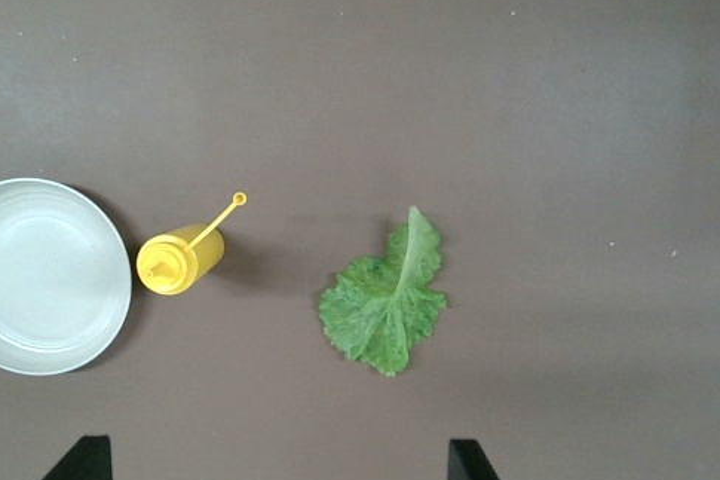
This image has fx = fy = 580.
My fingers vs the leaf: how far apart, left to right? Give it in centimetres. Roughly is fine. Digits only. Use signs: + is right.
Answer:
7
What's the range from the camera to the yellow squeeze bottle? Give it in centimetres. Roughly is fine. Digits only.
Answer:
43
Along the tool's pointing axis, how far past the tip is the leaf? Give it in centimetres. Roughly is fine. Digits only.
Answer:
40
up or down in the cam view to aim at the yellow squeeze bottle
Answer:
up
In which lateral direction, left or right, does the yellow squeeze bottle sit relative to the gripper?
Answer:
left
